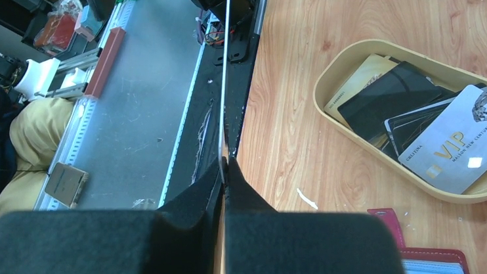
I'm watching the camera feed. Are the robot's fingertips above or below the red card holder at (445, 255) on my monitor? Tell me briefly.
The robot's fingertips appear above the red card holder at (445, 255) in the picture.
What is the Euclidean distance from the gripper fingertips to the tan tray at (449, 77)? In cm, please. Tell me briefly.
24.1 centimetres, roughly.
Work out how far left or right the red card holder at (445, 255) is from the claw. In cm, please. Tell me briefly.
From here, 18.1 centimetres right.
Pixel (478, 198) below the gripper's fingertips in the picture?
Yes.
